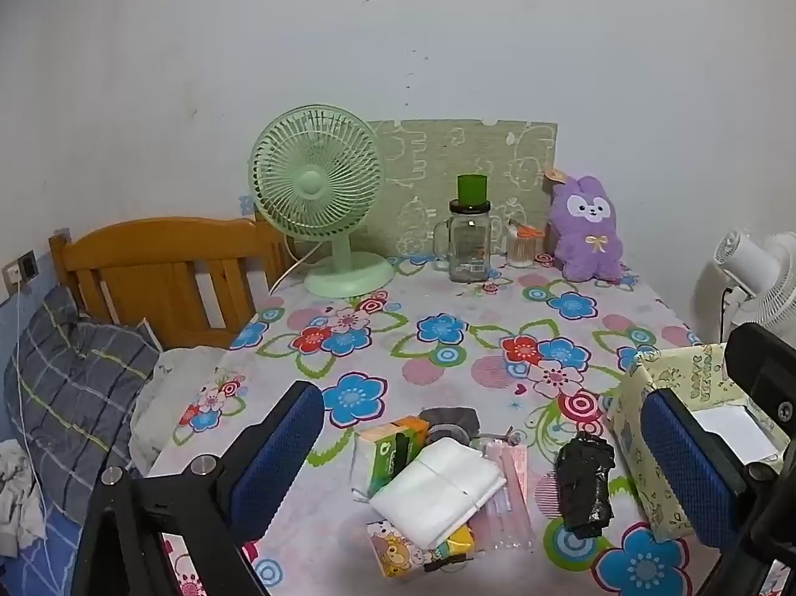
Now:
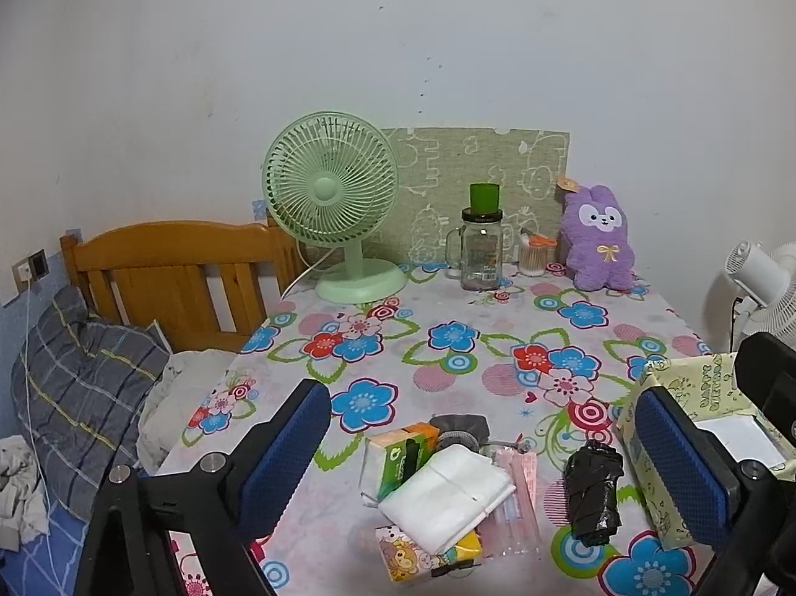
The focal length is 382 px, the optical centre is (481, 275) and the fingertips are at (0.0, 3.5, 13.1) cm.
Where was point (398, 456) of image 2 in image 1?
[387, 450]
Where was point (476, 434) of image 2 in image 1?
[466, 427]
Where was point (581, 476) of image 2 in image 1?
[572, 468]
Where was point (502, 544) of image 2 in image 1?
[494, 538]
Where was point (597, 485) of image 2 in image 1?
[587, 477]
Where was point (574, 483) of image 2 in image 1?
[565, 475]
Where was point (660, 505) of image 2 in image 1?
[652, 496]
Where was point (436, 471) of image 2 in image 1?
[426, 465]
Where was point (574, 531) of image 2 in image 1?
[566, 523]
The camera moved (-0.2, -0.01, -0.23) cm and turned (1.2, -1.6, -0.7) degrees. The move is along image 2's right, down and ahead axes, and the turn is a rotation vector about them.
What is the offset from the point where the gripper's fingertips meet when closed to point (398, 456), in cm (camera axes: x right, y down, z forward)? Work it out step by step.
Match in image 1: (387, 450)
Lens distortion: too large to triangulate
Depth ≈ 27.1 cm
Right of the camera ≈ -6.5 cm
Down from the camera ≈ 14.2 cm
From the fingertips = (right, down, depth) - fingertips = (-6.5, 14.2, 27.1) - (0.0, 3.5, 13.1) = (-6.5, 10.7, 14.0) cm
Between the fingers? no
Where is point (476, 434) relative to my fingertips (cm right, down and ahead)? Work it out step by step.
Match in image 1: (466, 427)
Lens distortion: small
With the camera's turn undone = (466, 427) rotated by (-1.2, 1.6, 0.7) degrees = (475, 436)
Parallax in y = 436 - 434 = 2 px, too small to triangulate
Depth ≈ 34.1 cm
Right of the camera ≈ -0.5 cm
Down from the camera ≈ 15.0 cm
From the fingertips = (right, down, depth) - fingertips = (-0.5, 15.0, 34.1) - (0.0, 3.5, 13.1) = (-0.5, 11.5, 21.0) cm
Between the fingers? no
